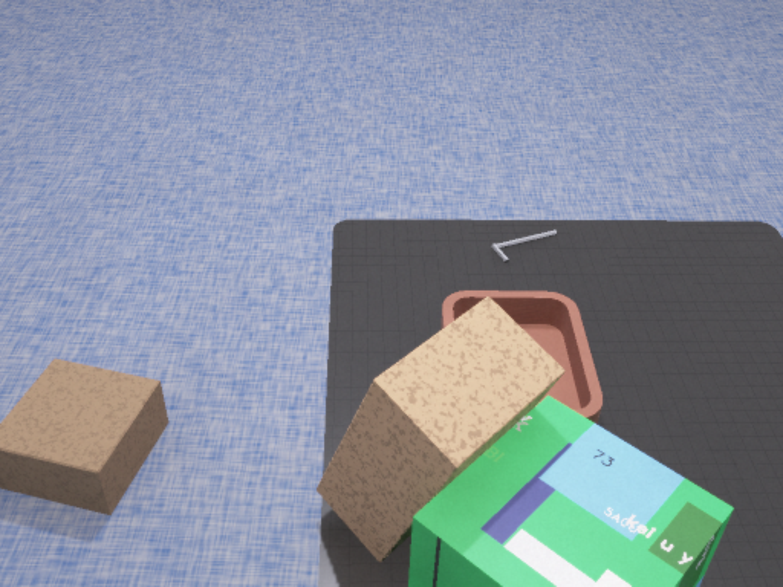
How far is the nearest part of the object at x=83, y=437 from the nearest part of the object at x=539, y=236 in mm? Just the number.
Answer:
240
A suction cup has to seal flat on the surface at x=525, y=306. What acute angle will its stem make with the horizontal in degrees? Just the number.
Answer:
0
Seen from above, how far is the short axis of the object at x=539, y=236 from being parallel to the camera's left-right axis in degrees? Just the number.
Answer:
66
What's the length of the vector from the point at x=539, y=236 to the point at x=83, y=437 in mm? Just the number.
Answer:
326
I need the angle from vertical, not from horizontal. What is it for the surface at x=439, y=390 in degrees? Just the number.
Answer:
70
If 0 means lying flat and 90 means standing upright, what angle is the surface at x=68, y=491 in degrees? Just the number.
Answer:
90
